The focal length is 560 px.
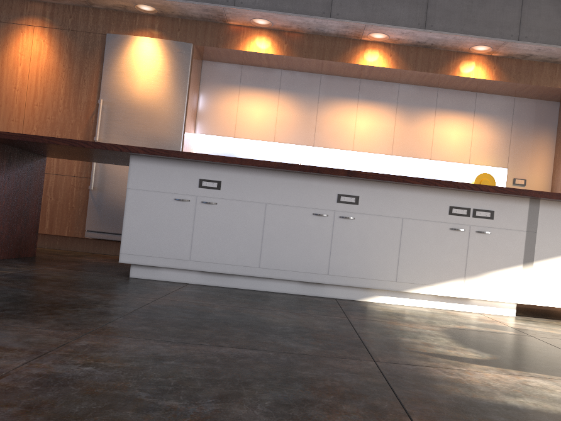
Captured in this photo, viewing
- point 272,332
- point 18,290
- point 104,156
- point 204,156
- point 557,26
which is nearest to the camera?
point 272,332

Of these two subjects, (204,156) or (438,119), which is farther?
(438,119)

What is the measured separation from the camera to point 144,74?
20.7ft

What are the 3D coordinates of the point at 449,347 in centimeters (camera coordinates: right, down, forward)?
(80, 65, 256)

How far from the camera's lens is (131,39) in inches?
250

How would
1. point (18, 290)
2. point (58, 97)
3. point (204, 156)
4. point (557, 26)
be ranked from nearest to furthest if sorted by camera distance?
1. point (18, 290)
2. point (204, 156)
3. point (557, 26)
4. point (58, 97)

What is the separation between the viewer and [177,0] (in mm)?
5905

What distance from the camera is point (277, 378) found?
174 centimetres

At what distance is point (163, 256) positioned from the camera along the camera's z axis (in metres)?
4.18

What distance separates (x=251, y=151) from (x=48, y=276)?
3.70 m

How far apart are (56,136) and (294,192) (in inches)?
136

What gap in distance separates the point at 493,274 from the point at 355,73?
11.2 ft

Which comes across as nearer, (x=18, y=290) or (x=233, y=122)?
(x=18, y=290)

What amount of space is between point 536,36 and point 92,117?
4890 millimetres

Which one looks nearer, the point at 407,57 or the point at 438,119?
the point at 407,57

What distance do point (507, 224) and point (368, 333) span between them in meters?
1.96

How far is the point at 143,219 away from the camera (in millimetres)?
4195

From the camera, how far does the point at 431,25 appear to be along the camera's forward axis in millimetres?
5834

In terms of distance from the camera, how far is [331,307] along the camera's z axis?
3.62m

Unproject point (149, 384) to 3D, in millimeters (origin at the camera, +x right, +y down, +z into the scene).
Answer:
(-364, 484, 1561)

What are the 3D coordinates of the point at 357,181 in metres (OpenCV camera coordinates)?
(0.58, -0.22, 4.17)

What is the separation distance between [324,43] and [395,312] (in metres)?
3.72

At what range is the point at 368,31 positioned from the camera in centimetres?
605
